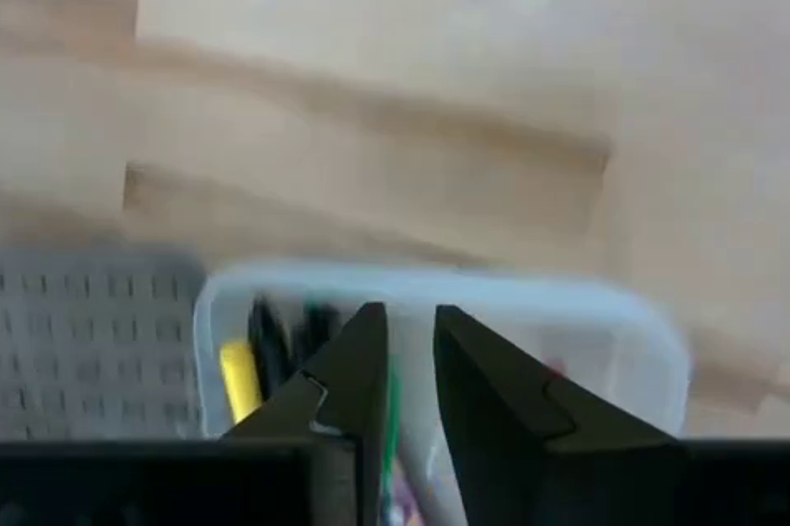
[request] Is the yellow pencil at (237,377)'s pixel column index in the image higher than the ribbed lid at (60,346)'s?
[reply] yes
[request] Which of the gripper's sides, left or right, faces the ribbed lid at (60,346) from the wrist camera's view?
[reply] left
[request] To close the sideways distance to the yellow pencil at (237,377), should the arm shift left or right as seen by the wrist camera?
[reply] left
